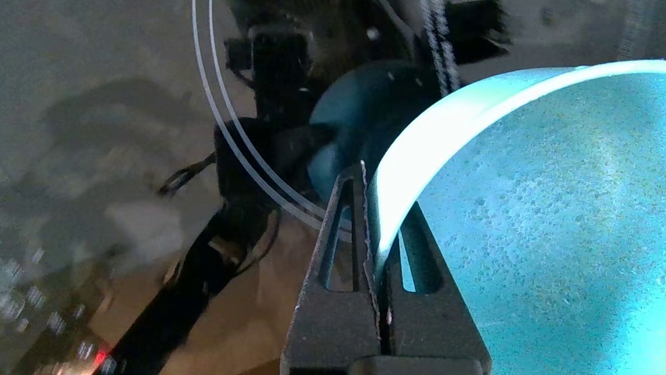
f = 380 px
I want to know how far pixel (155, 362) is from the camera. Report lengths in metres.

0.200

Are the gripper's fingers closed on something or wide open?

The fingers are closed together around the rim of the bowl.

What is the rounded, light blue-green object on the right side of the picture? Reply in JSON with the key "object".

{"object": "bowl"}

Give the depth of the matte teal bowl at (538, 242) relative to the camera. Report lengths in metres.

0.179

Find out if pixel (158, 188) is farther than 0.13 m from the camera
Yes or no?

yes

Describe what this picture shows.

A black gripper holds the edge of a teal bowl above a dark, glossy surface marked with thin curved lines and showing reflections.

How far off is pixel (169, 358) from whoever took this picture? Report lengths in metres.

0.202

